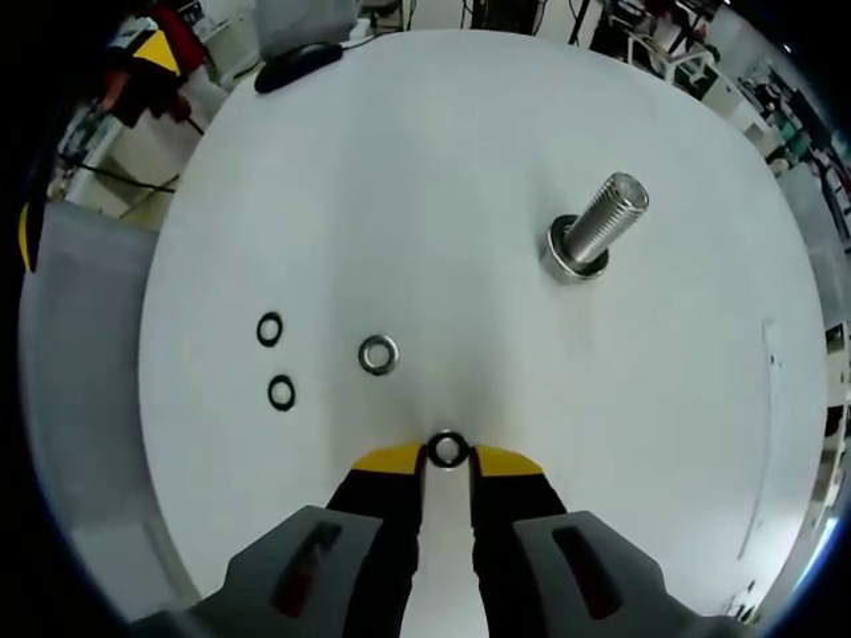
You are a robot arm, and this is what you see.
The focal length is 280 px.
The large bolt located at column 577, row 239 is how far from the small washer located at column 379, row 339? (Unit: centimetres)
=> That's roughly 10.5cm.
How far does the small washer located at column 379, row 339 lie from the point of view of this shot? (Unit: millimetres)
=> The small washer located at column 379, row 339 sits about 135mm away.
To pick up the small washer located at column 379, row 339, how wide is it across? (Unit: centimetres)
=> I'd say 1.9cm.
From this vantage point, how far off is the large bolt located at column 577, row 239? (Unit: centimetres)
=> 11.3cm, roughly.
